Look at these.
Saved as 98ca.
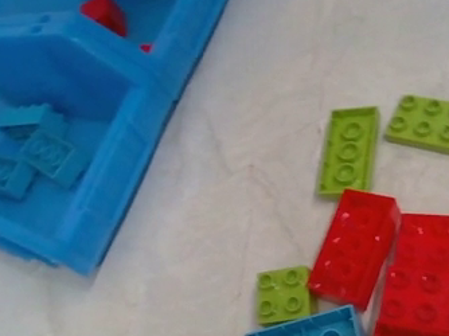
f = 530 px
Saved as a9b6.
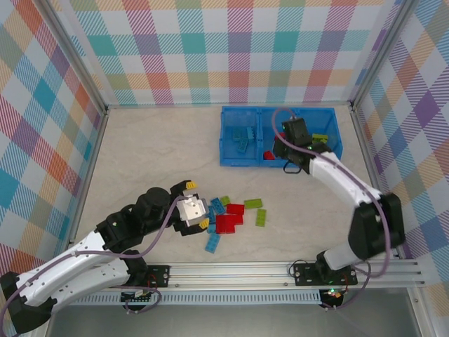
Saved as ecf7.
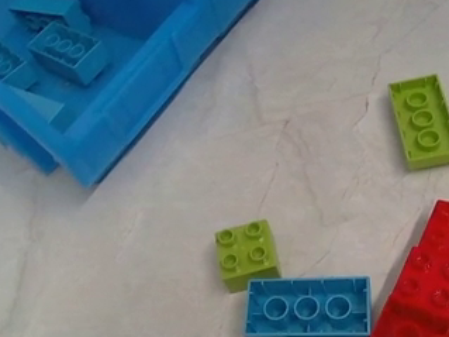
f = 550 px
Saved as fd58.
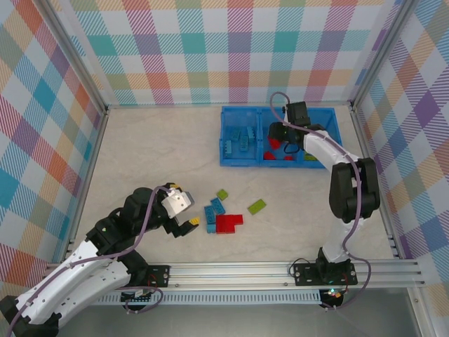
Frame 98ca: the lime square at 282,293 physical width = 3.2cm
